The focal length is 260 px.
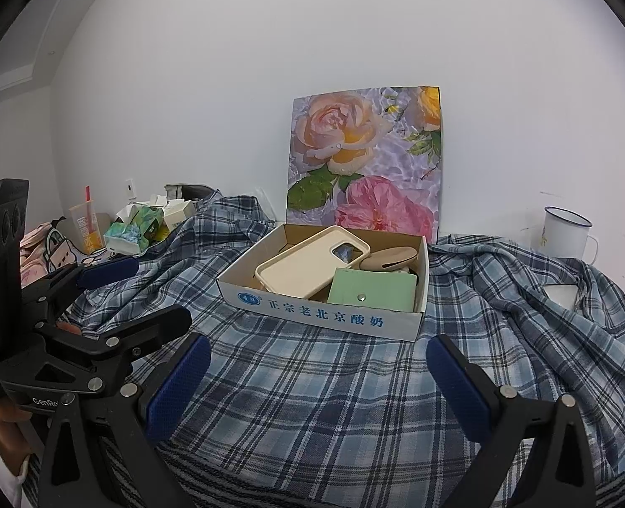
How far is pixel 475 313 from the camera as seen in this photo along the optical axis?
9.72 inches

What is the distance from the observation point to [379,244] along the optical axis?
39.3 centimetres

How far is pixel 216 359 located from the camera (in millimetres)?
234

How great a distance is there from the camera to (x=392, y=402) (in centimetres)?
17.4

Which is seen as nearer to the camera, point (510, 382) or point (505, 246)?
point (510, 382)

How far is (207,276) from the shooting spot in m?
0.379

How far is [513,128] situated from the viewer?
0.342 metres

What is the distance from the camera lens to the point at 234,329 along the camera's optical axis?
0.273 m

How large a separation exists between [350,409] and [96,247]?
734 mm

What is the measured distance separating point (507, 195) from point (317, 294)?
0.436 m

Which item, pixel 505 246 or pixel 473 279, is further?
pixel 505 246

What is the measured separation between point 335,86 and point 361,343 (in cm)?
49.3

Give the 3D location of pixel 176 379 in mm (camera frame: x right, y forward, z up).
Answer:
(-47, 72, -43)

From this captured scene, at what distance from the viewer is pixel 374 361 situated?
219mm

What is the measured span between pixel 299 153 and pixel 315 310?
35.1 cm

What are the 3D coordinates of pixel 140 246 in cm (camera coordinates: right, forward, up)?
(-36.0, 45.0, 1.8)

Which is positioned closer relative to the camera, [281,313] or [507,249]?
[281,313]
